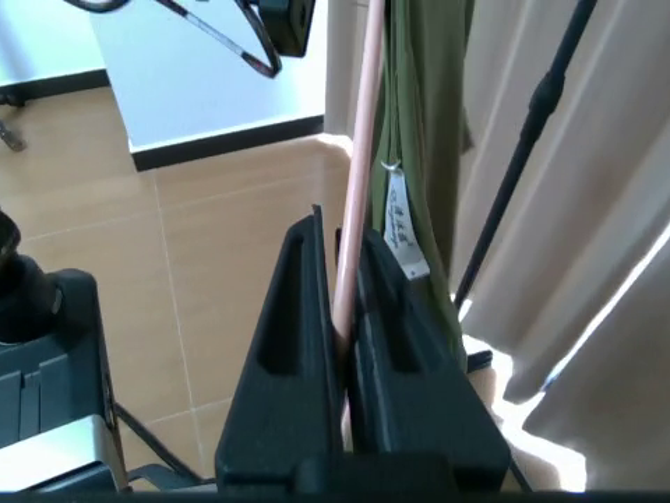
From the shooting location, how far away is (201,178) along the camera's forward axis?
1.744 metres

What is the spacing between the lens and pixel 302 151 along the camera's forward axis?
181.2 cm

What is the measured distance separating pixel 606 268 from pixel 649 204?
0.145 m

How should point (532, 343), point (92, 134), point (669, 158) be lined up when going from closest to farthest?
point (669, 158), point (532, 343), point (92, 134)

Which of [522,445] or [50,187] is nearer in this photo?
[522,445]

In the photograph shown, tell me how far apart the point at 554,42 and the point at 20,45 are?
239.4 cm

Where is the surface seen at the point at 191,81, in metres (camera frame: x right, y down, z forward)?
(-0.546, -0.646, 1.672)

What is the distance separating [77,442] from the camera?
41.7cm

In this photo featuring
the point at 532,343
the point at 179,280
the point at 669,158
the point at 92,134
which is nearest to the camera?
the point at 669,158

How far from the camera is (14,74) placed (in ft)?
6.989

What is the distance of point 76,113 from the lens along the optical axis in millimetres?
2113

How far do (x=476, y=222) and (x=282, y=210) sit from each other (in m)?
0.730

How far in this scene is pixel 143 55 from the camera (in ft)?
5.074

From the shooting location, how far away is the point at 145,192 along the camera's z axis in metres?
1.712

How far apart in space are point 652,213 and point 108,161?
1876 millimetres

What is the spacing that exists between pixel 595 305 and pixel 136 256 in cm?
132.0

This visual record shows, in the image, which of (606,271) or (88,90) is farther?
(88,90)

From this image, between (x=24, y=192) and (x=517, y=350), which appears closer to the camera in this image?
(x=517, y=350)

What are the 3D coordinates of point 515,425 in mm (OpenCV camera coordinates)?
(416, 403, 1079)

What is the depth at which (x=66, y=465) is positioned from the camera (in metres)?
0.401

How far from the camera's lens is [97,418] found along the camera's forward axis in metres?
0.440

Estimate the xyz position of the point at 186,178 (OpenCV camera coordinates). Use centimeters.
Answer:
(-59.2, -29.1, 174.9)

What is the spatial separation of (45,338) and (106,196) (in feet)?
4.530
